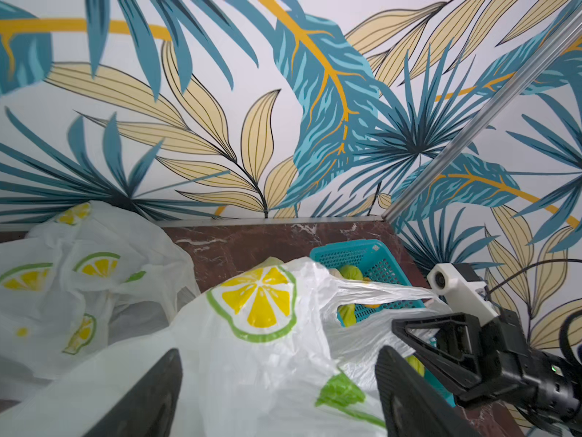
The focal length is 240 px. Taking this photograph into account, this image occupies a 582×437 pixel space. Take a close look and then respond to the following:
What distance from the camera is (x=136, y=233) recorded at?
1.644 ft

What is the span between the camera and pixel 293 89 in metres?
0.480

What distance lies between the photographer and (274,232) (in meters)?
0.704

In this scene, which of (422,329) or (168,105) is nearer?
(422,329)

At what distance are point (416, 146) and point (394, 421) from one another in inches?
31.81

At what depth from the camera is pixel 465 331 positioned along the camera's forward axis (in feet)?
0.875

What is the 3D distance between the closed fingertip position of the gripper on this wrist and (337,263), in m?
0.584

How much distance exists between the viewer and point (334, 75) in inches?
19.31

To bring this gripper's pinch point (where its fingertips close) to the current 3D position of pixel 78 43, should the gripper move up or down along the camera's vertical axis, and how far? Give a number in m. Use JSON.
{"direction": "up", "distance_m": 0.269}

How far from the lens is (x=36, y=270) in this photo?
37.0 cm

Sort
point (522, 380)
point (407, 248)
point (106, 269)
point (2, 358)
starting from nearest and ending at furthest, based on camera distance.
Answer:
point (522, 380)
point (2, 358)
point (106, 269)
point (407, 248)

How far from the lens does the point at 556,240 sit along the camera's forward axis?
2.042 feet

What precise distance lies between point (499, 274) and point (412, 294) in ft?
1.892

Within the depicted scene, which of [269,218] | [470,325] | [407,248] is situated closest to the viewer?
[470,325]

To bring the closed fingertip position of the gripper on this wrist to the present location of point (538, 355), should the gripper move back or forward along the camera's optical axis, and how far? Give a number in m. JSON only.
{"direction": "forward", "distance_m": 0.155}

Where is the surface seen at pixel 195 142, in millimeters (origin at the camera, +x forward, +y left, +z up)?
(481, 194, 144)

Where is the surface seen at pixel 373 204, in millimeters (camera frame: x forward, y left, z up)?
(931, -306, 50)

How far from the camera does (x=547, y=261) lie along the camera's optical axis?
636 mm

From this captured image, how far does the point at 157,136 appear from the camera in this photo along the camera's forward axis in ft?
1.453

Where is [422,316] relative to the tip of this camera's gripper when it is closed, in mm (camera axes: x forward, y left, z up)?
(196, -156, -56)

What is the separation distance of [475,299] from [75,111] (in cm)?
60.9

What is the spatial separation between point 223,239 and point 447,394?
551 mm

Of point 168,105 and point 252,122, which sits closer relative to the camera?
point 168,105

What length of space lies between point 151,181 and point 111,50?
0.770 feet

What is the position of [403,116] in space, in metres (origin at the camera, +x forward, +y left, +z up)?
(0.648, -0.288, 0.248)

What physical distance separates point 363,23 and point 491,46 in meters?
0.366

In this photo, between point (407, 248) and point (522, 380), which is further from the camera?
point (407, 248)
